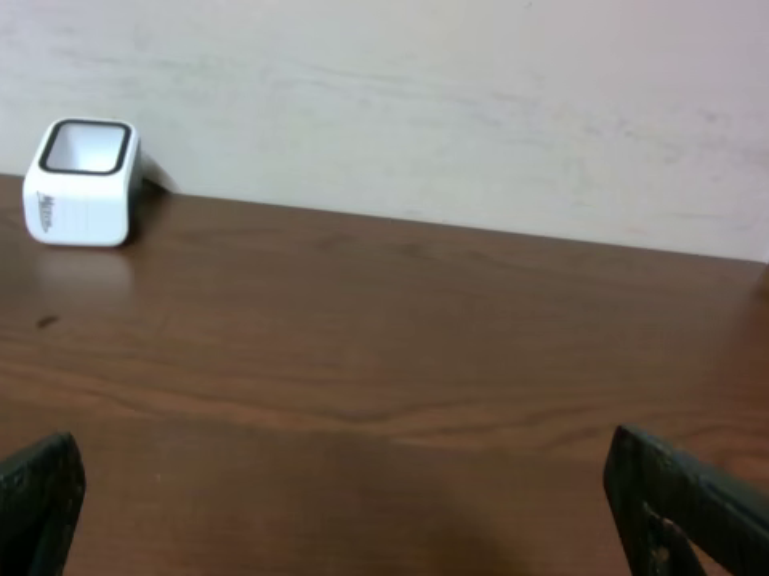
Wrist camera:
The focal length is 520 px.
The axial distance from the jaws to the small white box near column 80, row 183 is 14.8 inches.
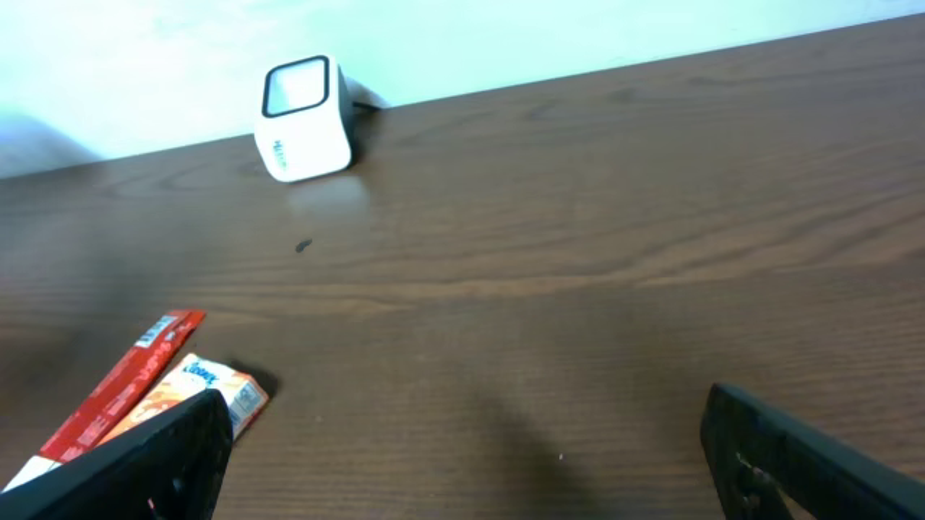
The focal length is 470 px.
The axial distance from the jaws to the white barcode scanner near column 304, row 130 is 15.1 inches.
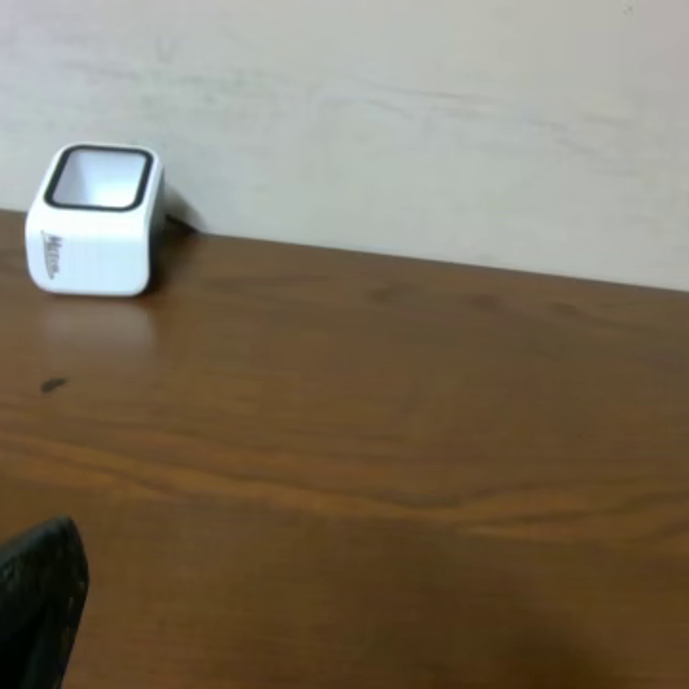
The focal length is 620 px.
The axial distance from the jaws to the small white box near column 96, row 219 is 14.9 inches.
